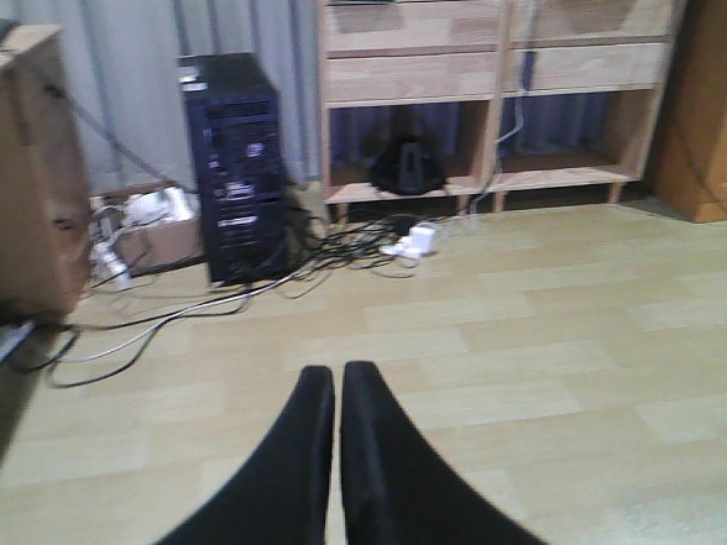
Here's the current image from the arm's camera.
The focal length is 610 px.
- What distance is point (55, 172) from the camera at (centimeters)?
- 167.8 cm
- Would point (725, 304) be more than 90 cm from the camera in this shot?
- yep
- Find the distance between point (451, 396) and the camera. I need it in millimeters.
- 1483 mm
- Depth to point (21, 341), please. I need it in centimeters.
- 165.6 cm
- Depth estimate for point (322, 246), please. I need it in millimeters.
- 2114 mm
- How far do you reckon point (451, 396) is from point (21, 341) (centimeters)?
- 116.5 cm
